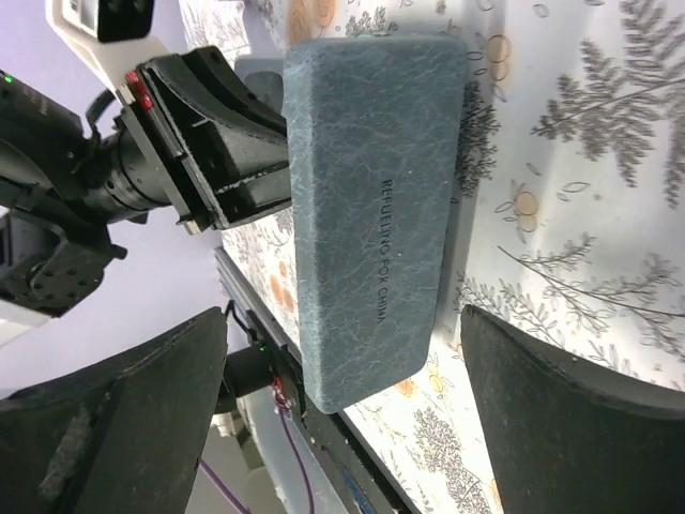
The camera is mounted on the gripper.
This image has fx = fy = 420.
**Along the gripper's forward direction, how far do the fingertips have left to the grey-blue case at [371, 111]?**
4.4 centimetres.

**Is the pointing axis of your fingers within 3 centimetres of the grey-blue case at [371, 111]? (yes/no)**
No.

